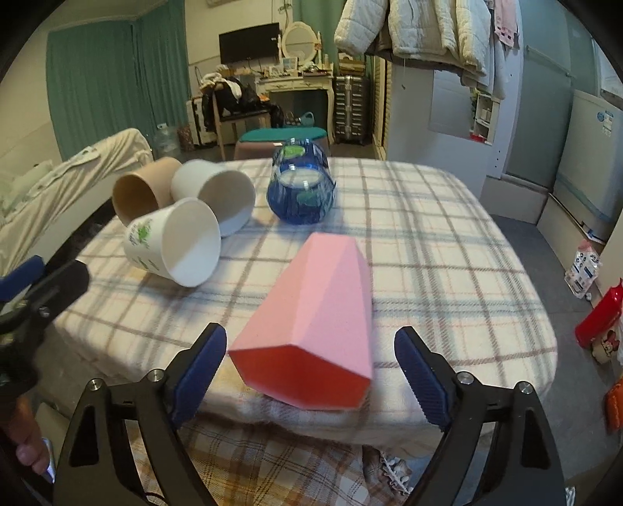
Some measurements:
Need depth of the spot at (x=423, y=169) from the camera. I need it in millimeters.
I'd say 368 millimeters.
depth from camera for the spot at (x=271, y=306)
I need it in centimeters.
Approximately 10.9 centimeters.
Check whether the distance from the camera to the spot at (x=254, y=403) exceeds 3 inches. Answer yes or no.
yes
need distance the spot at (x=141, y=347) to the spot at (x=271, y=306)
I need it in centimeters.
About 12.8 centimeters apart.
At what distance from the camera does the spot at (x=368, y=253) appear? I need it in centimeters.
Estimated at 21.3 centimeters.
